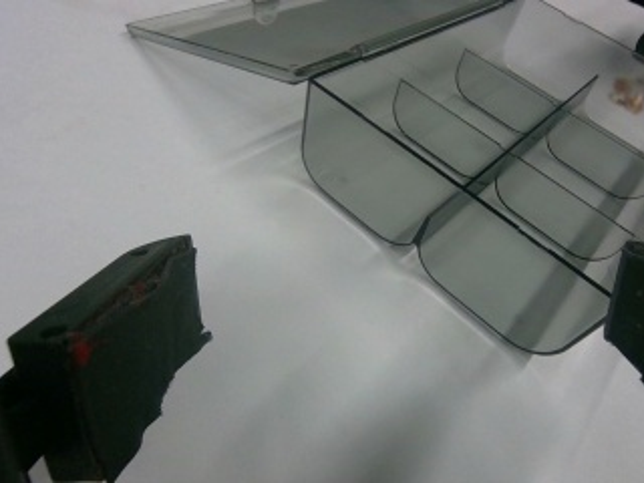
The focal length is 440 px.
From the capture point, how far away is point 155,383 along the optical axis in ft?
0.247

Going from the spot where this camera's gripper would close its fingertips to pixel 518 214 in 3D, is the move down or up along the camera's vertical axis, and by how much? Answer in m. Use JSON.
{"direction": "up", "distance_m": 0.020}

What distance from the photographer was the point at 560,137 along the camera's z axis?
234mm

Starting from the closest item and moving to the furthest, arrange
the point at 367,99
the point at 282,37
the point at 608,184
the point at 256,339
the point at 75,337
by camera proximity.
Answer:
1. the point at 75,337
2. the point at 256,339
3. the point at 367,99
4. the point at 608,184
5. the point at 282,37

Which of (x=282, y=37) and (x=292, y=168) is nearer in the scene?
(x=292, y=168)

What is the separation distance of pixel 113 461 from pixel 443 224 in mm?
110

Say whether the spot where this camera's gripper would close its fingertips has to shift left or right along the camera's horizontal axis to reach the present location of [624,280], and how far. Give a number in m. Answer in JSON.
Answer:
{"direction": "right", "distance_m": 0.039}

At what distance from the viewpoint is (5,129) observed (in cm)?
17.8

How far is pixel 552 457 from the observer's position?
127mm

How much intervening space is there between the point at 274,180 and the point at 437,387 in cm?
10.2

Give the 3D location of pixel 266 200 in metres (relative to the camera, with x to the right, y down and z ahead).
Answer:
(-0.021, -0.016, 0.175)

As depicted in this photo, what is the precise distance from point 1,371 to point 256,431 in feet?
0.228

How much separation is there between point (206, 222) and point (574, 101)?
20.4cm

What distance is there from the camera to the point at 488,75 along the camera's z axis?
10.09 inches

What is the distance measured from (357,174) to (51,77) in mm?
145

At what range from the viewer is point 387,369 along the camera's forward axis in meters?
0.138

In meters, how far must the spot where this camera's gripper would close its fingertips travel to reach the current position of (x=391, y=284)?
0.047

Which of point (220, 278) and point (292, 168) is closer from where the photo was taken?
point (220, 278)

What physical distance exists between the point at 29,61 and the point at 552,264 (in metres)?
0.231

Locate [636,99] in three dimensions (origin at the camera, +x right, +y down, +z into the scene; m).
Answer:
(0.178, -0.080, 0.230)

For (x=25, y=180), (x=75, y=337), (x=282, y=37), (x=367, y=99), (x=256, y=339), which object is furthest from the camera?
(x=282, y=37)

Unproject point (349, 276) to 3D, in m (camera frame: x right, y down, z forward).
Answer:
(0.010, 0.013, 0.158)

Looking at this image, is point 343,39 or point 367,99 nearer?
point 367,99

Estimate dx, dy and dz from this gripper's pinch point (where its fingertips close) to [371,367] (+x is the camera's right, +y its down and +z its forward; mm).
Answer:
(-4, 32, 25)

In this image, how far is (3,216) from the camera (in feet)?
0.505

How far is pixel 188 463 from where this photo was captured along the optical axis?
115 millimetres

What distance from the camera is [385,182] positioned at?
0.494 feet
